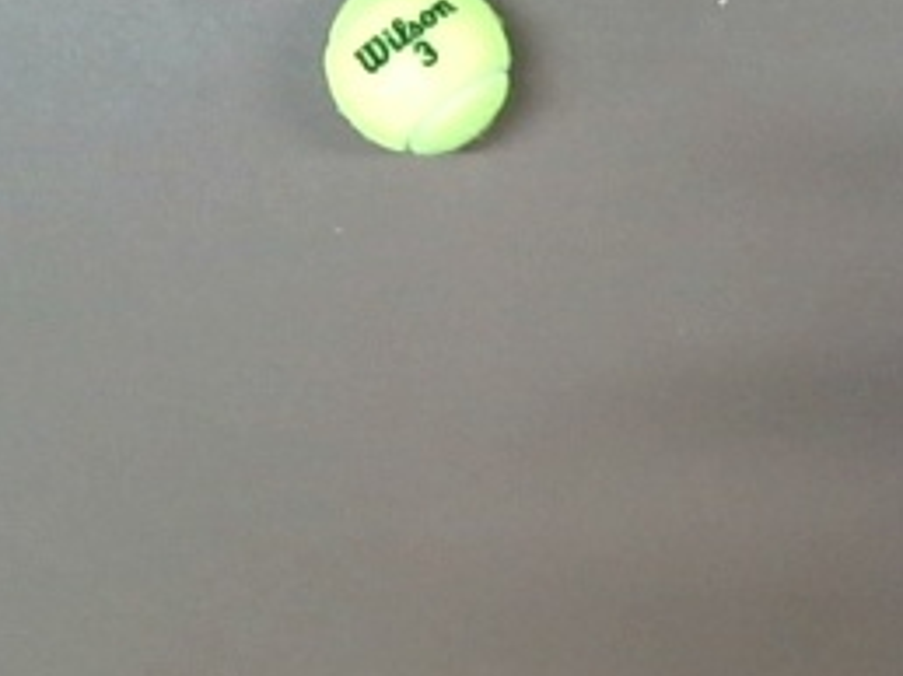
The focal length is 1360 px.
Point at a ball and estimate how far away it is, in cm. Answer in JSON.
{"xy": [414, 50], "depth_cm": 48.8}
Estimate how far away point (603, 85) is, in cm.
55.6
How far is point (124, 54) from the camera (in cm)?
54.1
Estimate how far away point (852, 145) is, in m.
0.568
